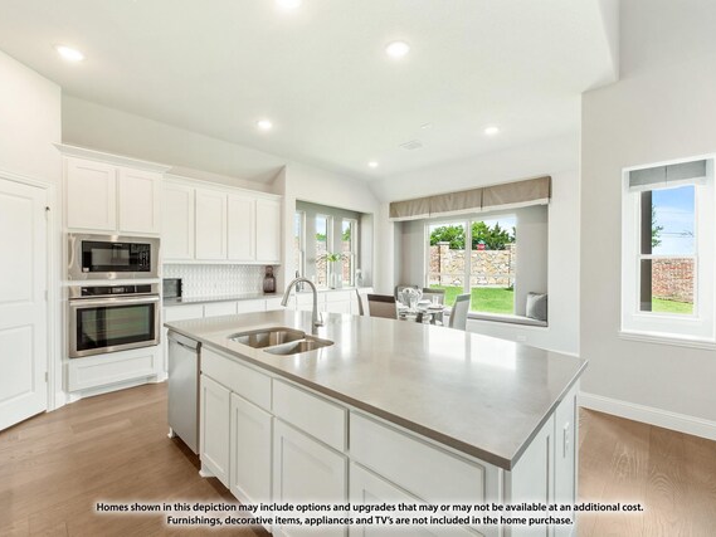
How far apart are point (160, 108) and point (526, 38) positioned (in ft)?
11.2

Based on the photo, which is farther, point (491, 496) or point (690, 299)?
point (690, 299)

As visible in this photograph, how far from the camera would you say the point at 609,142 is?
2944 mm

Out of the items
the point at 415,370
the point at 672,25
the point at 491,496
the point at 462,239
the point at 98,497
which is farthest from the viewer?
the point at 462,239

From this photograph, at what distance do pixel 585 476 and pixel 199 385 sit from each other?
8.14 ft

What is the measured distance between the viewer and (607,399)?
2959 millimetres

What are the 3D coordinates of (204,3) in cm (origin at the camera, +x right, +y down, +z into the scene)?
(-94, -164, 214)

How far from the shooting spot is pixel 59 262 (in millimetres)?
3245

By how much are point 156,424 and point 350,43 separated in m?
3.34

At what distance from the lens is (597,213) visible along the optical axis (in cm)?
302

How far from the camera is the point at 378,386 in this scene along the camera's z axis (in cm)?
122

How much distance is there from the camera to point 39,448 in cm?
252

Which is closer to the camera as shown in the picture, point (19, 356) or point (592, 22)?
point (592, 22)

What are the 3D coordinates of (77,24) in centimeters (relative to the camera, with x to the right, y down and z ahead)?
(-187, -163, 235)

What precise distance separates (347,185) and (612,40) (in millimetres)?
4204

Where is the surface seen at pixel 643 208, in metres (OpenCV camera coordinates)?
(2.64, -0.56, 3.05)

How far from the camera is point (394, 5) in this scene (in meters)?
2.10

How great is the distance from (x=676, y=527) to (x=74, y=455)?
362 cm

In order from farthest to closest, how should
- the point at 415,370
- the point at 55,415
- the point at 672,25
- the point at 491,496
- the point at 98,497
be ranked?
the point at 55,415 → the point at 672,25 → the point at 98,497 → the point at 415,370 → the point at 491,496

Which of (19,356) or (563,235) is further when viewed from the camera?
(563,235)

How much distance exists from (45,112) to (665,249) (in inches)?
220

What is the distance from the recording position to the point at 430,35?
2.36 m

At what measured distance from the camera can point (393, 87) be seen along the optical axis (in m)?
3.05
